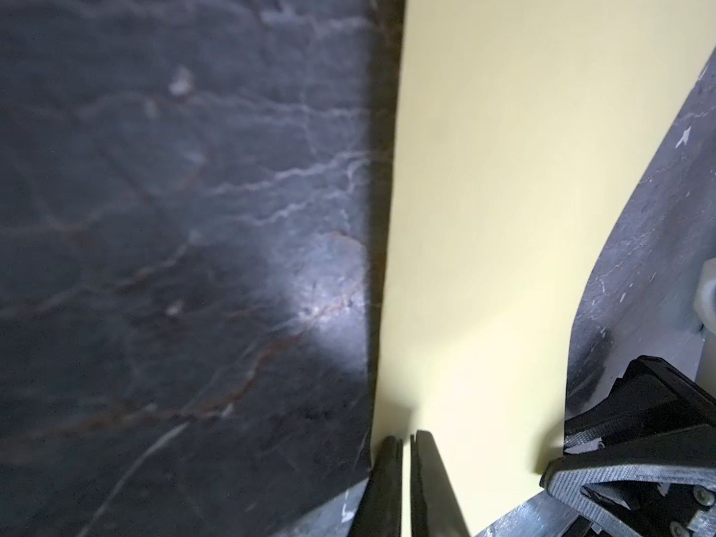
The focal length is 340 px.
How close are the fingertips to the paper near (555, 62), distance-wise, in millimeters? 97 mm
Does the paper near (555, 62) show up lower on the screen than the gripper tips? no
